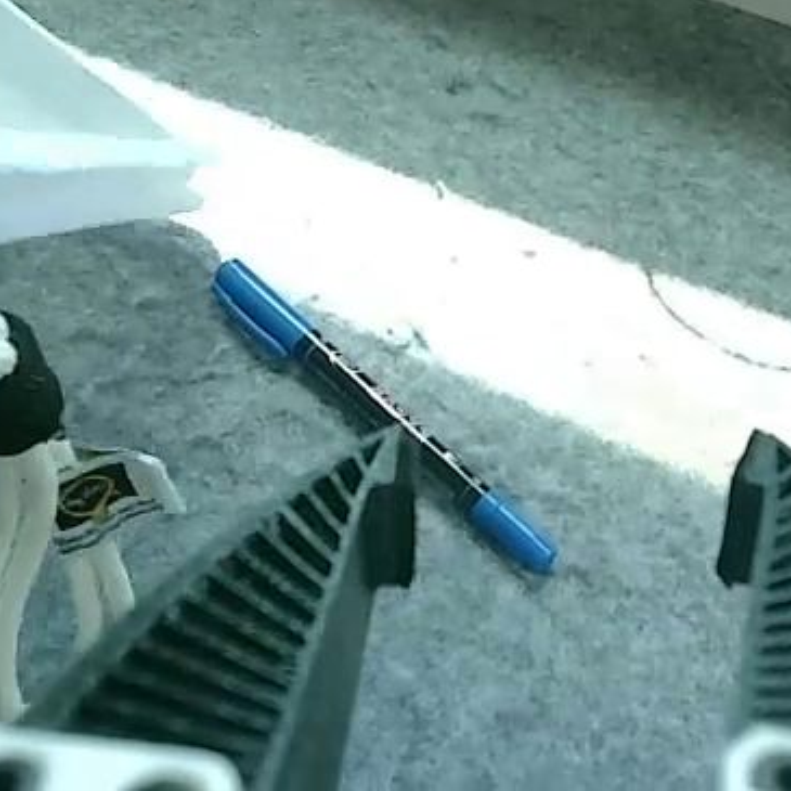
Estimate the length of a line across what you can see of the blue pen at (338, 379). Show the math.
Actual span ≈ 13.8 cm
Endpoints: (217, 274), (551, 566)
Span in pixels = √((551 - 217)² + (566 - 274)²) = 444 px
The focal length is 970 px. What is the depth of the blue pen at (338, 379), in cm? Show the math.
Distance = focal length · actual span / span in pixels = 970 · 13.8 / 444 = 30.1 cm
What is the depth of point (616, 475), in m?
0.296
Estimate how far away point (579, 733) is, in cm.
24.5
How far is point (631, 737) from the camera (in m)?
0.246
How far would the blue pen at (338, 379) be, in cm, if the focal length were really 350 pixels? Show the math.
Distance = focal length · actual span / span in pixels = 350 · 13.8 / 444 = 10.9 cm
